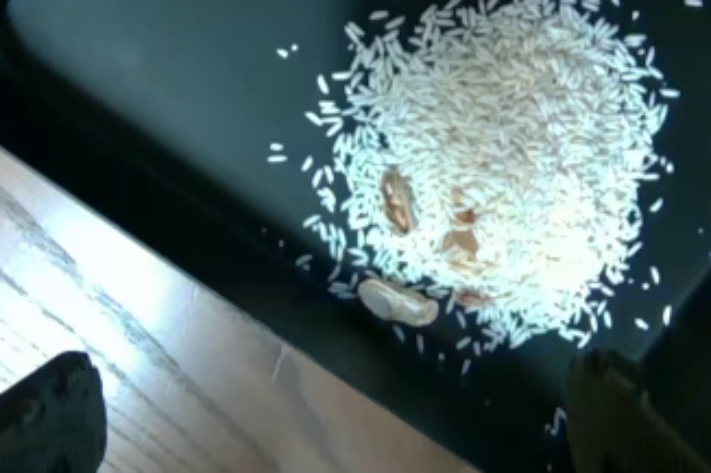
Operator: Is the black tray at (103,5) rightward of where the gripper currently is? (yes/no)
Robot: no
Operator: Does the TCP fall short of the black tray after 0.38 m along its heading? (yes/no)
Robot: no
